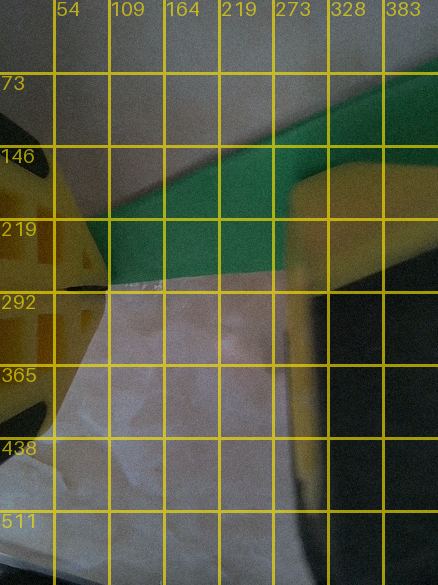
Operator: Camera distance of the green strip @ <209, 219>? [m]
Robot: About 0.090 m
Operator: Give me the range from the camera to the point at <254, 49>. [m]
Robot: About 0.074 m
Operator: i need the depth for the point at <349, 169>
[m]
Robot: About 0.072 m
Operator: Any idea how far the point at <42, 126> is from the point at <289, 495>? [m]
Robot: About 0.166 m
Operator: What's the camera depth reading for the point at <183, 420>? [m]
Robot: About 0.128 m
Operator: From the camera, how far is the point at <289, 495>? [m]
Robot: About 0.158 m
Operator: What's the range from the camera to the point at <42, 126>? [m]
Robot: About 0.078 m
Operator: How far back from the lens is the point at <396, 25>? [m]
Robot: About 0.074 m
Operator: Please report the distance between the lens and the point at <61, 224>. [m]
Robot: About 0.071 m
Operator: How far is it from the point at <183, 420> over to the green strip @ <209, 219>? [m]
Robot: About 0.076 m
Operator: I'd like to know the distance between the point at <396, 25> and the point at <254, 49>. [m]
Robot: About 0.030 m
